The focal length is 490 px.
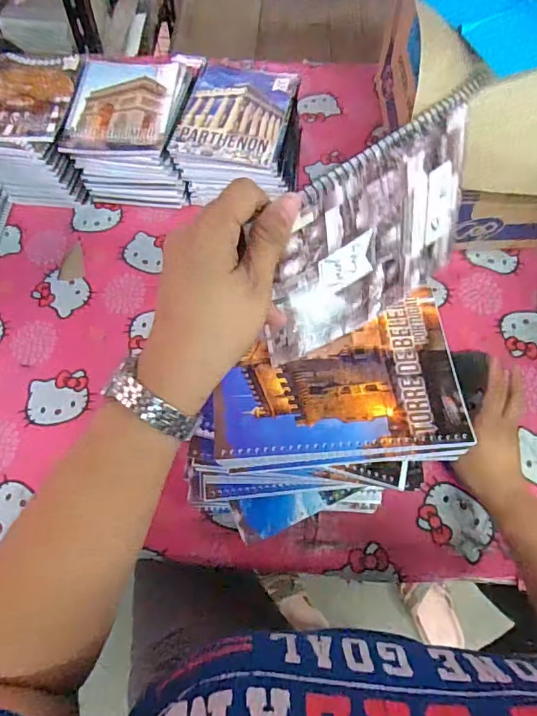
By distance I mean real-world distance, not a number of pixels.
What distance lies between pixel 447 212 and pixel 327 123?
0.559m

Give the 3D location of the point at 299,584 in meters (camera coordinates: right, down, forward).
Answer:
(0.072, 0.529, 1.134)

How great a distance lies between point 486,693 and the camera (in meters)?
0.255

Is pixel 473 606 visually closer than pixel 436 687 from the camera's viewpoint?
No

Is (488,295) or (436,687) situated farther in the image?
(488,295)

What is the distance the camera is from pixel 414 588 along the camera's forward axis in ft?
3.694

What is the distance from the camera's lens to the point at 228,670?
0.833 ft

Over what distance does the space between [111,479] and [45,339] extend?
456 millimetres

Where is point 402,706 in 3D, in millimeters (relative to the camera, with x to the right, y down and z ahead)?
(67, 175, 244)

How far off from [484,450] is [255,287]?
1.231ft

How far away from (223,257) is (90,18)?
3.153 feet

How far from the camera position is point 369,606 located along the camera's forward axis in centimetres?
112.3

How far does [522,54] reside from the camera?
479mm

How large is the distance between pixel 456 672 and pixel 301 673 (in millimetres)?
89

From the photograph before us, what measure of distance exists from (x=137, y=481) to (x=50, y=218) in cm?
63.6

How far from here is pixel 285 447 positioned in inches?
14.56

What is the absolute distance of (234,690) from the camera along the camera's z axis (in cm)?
24.1

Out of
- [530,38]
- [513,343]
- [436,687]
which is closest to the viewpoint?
[436,687]

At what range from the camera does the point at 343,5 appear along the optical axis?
4.912ft

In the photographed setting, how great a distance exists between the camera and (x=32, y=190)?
0.758 meters

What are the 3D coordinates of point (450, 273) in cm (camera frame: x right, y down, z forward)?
(26.4, -12.2, 70.5)

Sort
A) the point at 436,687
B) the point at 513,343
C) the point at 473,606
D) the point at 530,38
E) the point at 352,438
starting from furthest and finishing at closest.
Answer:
1. the point at 473,606
2. the point at 513,343
3. the point at 530,38
4. the point at 352,438
5. the point at 436,687
